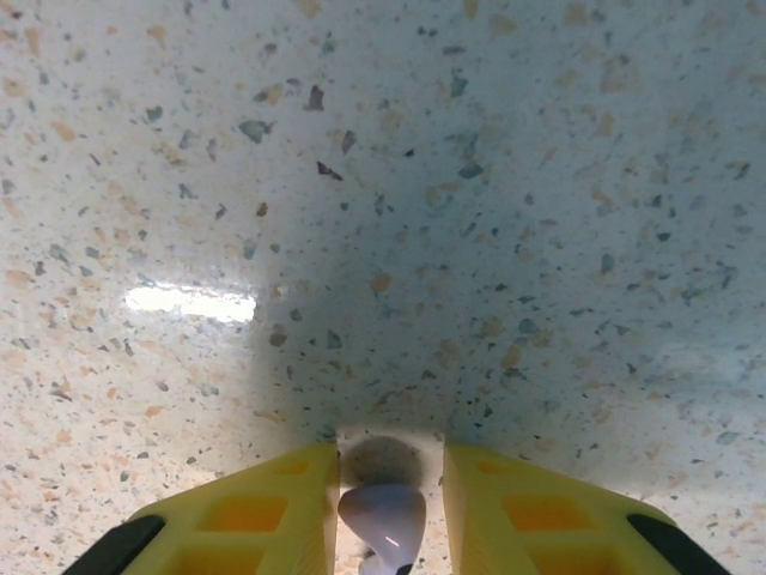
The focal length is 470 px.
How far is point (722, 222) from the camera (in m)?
0.069
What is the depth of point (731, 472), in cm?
8.9
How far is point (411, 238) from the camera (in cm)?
7.3
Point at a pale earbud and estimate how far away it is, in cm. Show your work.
Position in the image: (384, 514)
Edge pixels: (352, 529), (423, 529)
Apparent size = 423 - 352 = 71 px
Physical size ≈ 1.3 cm
Distance = focal length * physical size / apparent size = 470 * 1.3 / 71 = 8.6 cm
